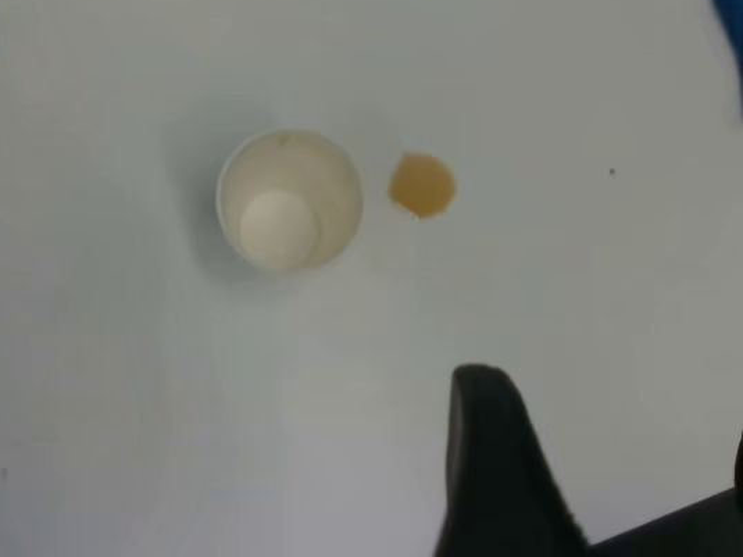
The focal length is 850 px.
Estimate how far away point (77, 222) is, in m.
0.603
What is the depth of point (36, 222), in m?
0.600
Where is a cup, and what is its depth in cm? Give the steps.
Location: (288, 195)
Edge pixels: (217, 200), (361, 200)
Size in the image = 361 - 217 = 144 px
Physical size ≈ 9.6 cm
Depth = focal length * physical size / size in the image = 850 * 9.6 / 144 = 56.7 cm
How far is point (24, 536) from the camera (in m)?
0.564
